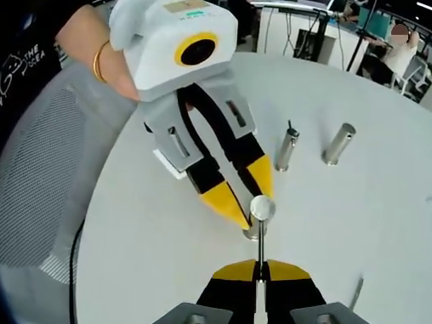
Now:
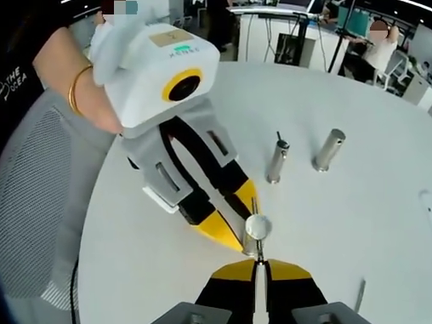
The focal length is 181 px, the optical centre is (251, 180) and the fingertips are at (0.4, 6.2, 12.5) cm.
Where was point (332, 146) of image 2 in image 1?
[342, 140]
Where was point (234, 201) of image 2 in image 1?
[246, 176]
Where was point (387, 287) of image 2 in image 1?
[384, 288]
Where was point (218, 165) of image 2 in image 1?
[233, 136]
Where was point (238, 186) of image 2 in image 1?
[252, 160]
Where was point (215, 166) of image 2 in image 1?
[230, 136]
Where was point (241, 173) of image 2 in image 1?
[258, 147]
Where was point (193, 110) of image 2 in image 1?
[212, 79]
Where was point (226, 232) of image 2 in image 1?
[233, 206]
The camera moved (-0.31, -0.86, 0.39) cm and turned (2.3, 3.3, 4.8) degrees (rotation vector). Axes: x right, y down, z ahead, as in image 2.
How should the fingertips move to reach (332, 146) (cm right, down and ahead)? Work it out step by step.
Same point in image 1: (342, 140)
Lens distortion: too large to triangulate
Depth by eye ≈ 20.2 cm
Right of the camera ≈ 10.0 cm
Down from the camera ≈ -4.2 cm
Offset = (right, down, depth) - fingertips = (10.0, -4.2, 20.2) - (0.4, 6.2, 12.5) = (9.6, -10.4, 7.7) cm
Is that point where the fingertips would close? no
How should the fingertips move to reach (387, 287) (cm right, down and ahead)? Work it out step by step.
Same point in image 1: (384, 288)
Lens distortion: too large to triangulate
Depth by eye ≈ 15.2 cm
Right of the camera ≈ 17.7 cm
Down from the camera ≈ 13.8 cm
Offset = (right, down, depth) - fingertips = (17.7, 13.8, 15.2) - (0.4, 6.2, 12.5) = (17.3, 7.6, 2.7) cm
Is that point where the fingertips would close? no
